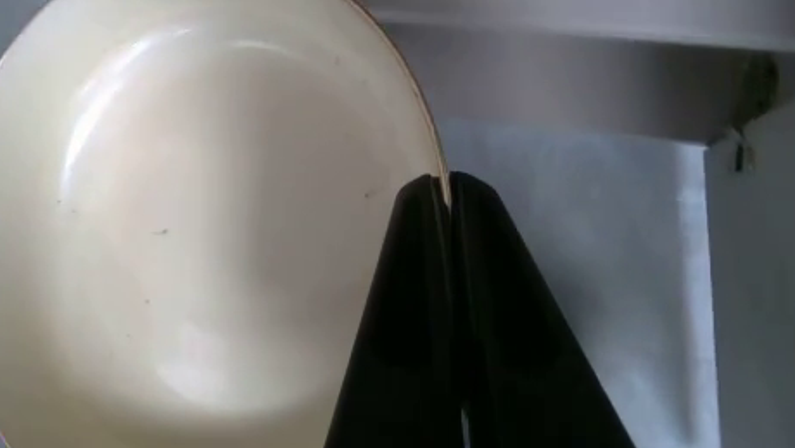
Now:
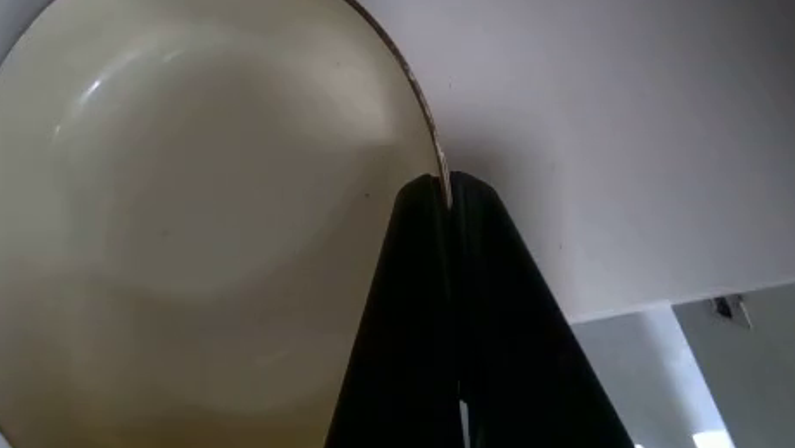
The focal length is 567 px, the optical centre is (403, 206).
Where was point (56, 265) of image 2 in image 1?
out of view
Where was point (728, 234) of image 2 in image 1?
out of view
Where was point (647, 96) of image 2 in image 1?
out of view
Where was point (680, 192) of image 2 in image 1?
out of view
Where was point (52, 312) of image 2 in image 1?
out of view
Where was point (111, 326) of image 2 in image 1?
out of view
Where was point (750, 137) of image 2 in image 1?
out of view
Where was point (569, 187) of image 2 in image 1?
out of view
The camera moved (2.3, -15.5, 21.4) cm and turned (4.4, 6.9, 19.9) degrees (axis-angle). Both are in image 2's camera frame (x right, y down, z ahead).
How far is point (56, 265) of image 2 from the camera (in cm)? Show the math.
Same point in image 1: out of view, so can't triangulate
Estimated depth ≈ 16.2 cm
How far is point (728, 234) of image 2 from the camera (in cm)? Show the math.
Same point in image 1: out of view, so can't triangulate
Estimated depth ≈ 14.4 cm
